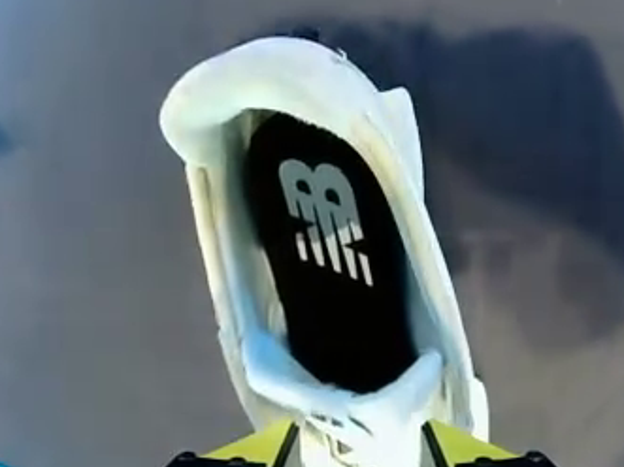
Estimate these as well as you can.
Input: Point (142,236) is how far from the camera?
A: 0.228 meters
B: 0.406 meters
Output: A
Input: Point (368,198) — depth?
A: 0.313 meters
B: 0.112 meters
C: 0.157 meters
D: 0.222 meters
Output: C
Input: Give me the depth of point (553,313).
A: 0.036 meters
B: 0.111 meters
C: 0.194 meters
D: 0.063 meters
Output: C
